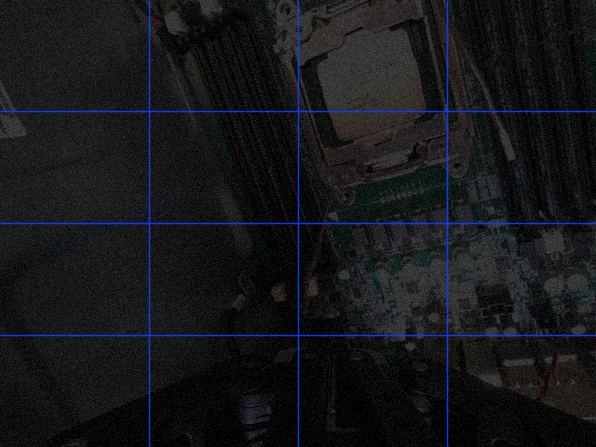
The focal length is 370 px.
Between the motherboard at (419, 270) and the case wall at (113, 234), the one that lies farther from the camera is the motherboard.
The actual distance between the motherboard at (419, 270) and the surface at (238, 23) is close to 155 millimetres.
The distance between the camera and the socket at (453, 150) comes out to 166 millimetres.
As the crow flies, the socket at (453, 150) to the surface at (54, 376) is 174 millimetres.
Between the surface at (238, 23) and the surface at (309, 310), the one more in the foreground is the surface at (238, 23).
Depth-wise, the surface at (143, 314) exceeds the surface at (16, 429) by 47 millimetres.
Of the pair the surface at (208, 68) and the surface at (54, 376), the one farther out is the surface at (208, 68).
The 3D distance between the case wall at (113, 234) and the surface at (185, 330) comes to 55 millimetres.
